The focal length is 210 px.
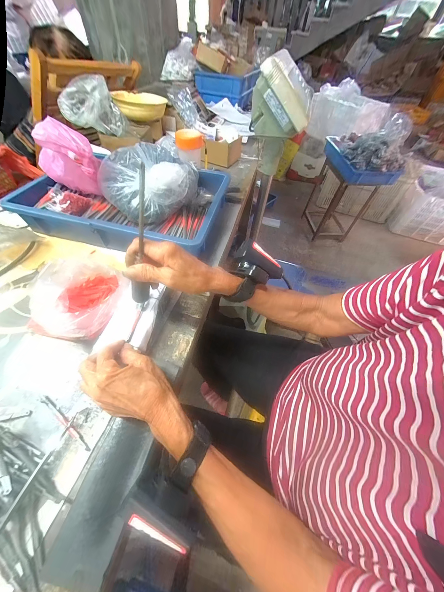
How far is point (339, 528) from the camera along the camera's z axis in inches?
7.59

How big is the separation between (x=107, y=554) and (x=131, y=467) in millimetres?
65

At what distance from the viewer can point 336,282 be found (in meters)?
1.135

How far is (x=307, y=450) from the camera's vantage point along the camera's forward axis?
25.8cm

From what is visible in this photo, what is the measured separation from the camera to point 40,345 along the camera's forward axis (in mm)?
330

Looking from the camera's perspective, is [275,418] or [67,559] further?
[275,418]

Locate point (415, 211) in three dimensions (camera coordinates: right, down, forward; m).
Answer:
(1.314, -0.573, 1.404)

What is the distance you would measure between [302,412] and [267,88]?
64.5 centimetres

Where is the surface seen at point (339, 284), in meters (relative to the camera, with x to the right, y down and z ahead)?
(0.636, -0.062, 1.122)

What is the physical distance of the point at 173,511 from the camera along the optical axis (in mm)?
181

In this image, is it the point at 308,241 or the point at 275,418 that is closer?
the point at 275,418

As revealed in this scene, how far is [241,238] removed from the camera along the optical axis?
1.239m

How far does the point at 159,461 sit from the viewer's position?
0.211 meters

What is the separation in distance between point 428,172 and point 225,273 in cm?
219.8

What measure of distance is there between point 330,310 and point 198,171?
462mm

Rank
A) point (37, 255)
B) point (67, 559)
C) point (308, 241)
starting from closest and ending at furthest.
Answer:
point (67, 559) < point (37, 255) < point (308, 241)

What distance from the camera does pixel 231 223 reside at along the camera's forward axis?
54.7 centimetres

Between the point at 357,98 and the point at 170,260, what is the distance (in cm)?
214.1

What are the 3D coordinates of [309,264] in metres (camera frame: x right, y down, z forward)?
(0.589, -0.210, 1.391)

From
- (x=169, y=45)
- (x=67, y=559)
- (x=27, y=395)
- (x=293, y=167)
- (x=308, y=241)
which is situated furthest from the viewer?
(x=293, y=167)

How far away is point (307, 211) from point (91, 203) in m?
1.571

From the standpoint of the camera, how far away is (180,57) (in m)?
1.053

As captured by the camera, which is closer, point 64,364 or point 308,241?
point 64,364
